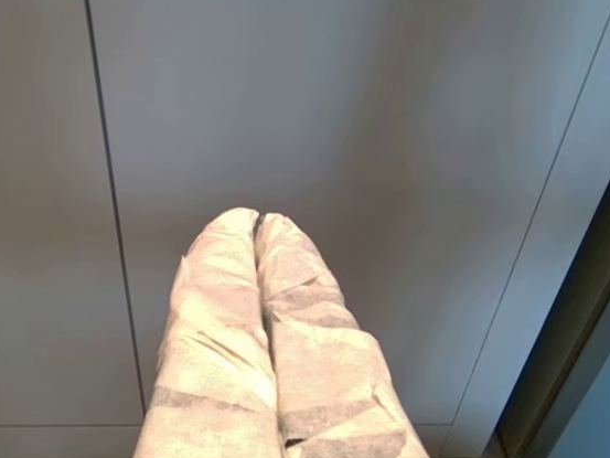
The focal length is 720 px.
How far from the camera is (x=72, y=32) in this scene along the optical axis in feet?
2.03

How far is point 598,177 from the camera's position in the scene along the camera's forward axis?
32.37 inches

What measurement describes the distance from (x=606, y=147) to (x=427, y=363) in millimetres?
360

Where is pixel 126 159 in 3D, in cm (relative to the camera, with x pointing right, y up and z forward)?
(-18.3, 7.1, 71.7)

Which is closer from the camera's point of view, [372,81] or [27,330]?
[372,81]

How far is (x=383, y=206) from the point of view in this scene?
805 mm

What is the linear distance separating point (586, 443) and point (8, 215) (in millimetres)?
803

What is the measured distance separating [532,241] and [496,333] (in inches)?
6.33

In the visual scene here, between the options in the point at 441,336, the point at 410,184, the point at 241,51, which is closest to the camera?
the point at 241,51

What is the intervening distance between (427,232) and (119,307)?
369 millimetres

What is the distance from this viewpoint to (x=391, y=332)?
946 millimetres

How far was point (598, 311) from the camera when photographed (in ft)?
3.00

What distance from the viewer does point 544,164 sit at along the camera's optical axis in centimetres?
79.9

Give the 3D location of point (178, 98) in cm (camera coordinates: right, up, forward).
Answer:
(-12.3, 12.3, 68.1)

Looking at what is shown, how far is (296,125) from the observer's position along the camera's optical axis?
2.362ft

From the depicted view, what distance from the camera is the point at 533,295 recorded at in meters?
0.94

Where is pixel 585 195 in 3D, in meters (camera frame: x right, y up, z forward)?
(0.290, 0.034, 0.836)

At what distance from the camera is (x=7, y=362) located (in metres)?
0.90

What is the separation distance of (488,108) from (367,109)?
0.378 feet

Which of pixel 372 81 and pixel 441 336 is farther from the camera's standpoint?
pixel 441 336

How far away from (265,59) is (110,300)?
1.181ft

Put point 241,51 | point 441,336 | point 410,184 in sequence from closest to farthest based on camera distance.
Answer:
point 241,51
point 410,184
point 441,336
